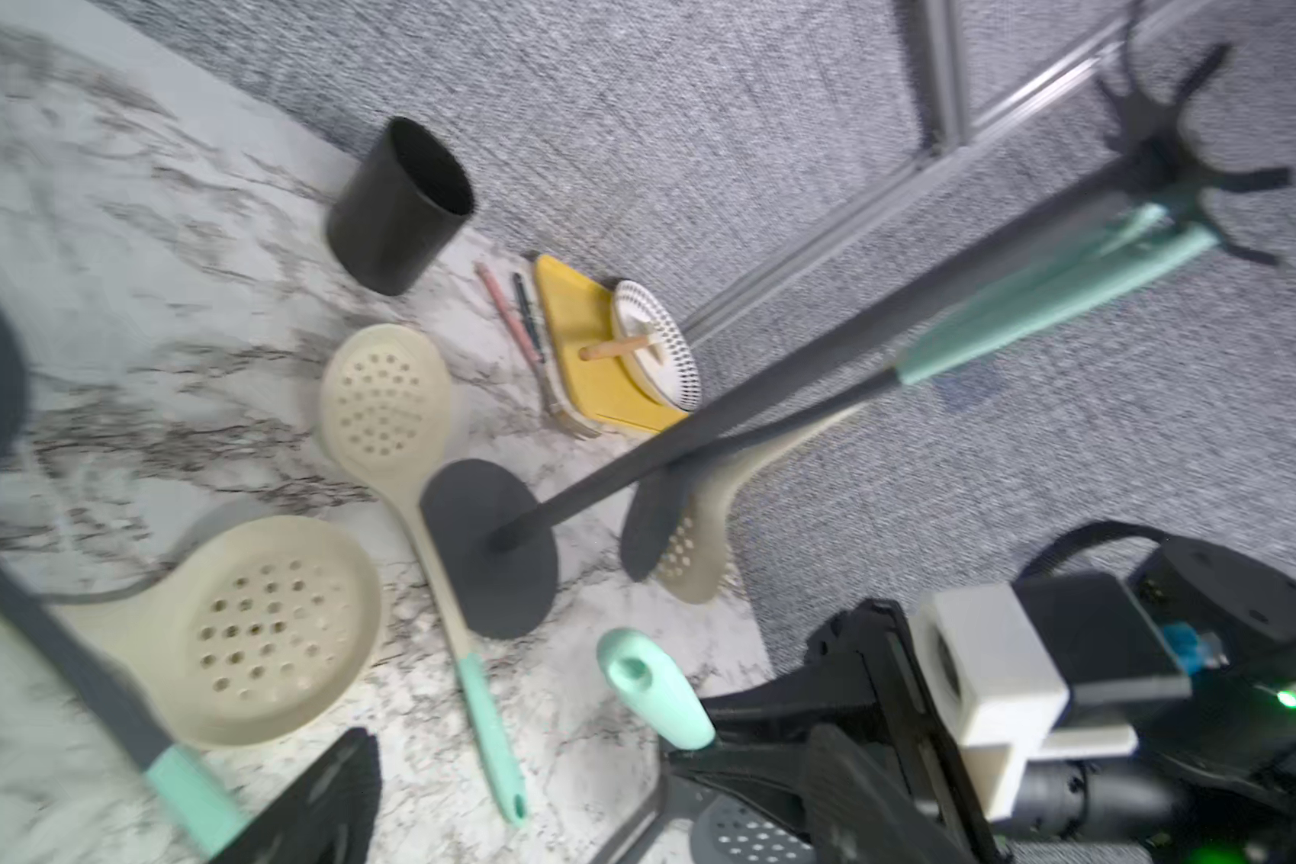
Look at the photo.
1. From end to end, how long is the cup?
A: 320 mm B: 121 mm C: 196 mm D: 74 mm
B
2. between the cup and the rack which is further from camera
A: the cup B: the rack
A
